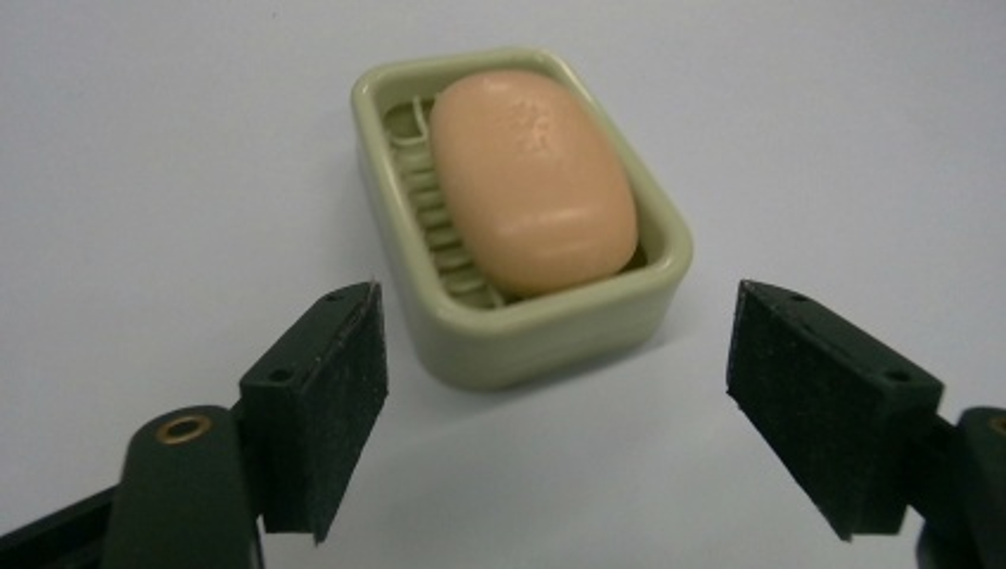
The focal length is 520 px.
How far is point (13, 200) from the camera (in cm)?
19.2
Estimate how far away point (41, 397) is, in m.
0.151
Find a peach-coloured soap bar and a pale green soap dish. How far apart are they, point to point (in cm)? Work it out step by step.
Peach-coloured soap bar: pixel (535, 190), depth ~ 14.7 cm
Pale green soap dish: pixel (494, 340), depth ~ 14.0 cm
Offset in the image plane ~ 4.3 cm
Depth offset = 14.7 - 14.0 = 0.7 cm
Total distance = sqrt(offset in the image plane**2 + depth offset**2) = sqrt(4.3**2 + 0.7**2) = 4.4 cm
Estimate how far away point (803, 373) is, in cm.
7.9
